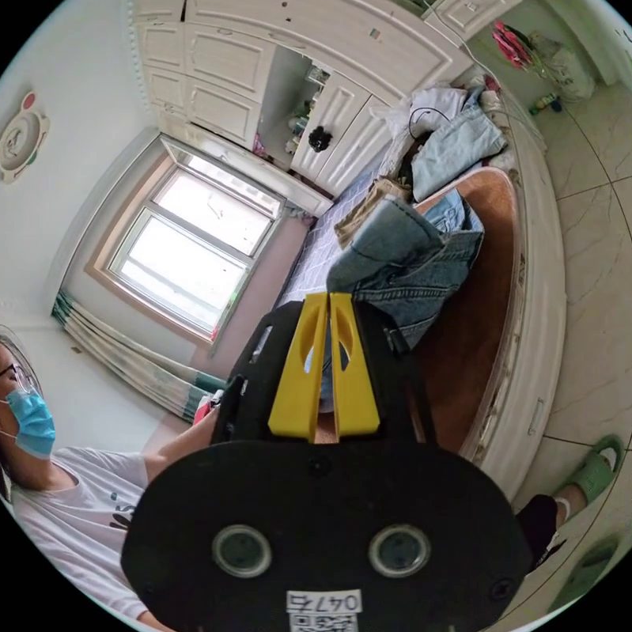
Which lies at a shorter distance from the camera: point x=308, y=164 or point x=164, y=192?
That's point x=308, y=164.
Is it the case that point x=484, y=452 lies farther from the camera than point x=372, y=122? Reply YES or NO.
NO
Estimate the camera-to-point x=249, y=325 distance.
Approximately 7.9 feet.
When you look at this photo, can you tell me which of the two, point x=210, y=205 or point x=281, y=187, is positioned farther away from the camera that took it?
I'd go with point x=210, y=205.
